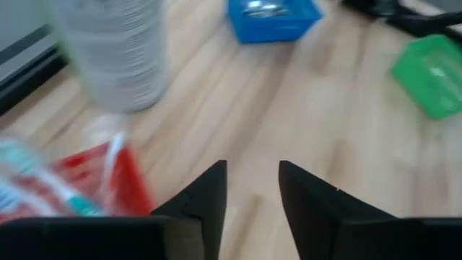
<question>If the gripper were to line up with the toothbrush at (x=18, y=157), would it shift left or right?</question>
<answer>Left.</answer>
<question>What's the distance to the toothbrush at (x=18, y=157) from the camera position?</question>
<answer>0.18 metres.</answer>
